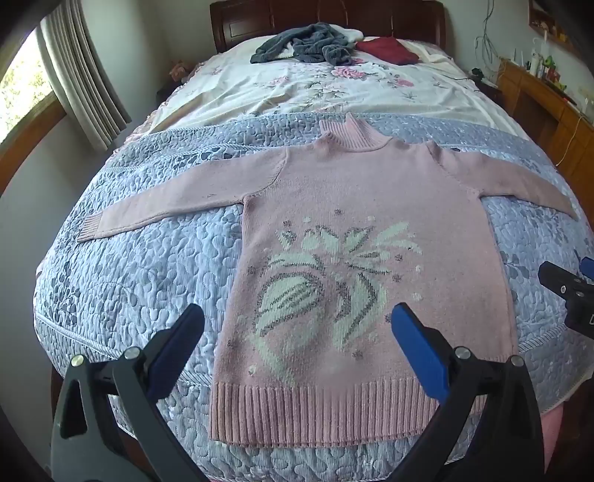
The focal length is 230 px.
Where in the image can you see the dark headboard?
(327, 18)

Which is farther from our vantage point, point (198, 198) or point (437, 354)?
point (198, 198)

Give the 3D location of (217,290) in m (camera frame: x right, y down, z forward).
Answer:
(-0.112, 0.066, 0.300)

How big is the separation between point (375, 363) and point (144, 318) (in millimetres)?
321

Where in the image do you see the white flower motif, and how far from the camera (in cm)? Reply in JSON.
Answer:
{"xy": [286, 295], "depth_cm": 27.6}

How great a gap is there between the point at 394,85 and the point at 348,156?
55.7 centimetres

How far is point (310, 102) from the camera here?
640 mm

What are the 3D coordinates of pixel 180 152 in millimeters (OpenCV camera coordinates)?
(-316, -247, 521)

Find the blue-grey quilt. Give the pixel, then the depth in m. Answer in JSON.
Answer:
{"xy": [141, 281], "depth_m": 0.298}

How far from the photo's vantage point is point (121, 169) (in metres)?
0.510

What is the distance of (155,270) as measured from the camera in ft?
1.014

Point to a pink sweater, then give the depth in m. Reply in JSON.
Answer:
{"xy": [356, 237], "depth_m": 0.332}

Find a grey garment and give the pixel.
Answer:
[307,46]

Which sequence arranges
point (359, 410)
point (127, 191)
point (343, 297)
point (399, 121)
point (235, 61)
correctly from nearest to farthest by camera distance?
1. point (359, 410)
2. point (343, 297)
3. point (127, 191)
4. point (399, 121)
5. point (235, 61)

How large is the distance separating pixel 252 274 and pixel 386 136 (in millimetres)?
440

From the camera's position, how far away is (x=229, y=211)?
38.9 cm

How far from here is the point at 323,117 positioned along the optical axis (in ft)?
1.859

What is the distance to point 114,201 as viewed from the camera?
1.463 ft

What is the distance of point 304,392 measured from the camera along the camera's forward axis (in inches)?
8.55

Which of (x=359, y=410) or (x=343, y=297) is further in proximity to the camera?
(x=343, y=297)

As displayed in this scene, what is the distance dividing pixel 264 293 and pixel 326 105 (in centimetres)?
58.1

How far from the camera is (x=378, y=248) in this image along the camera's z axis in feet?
1.045
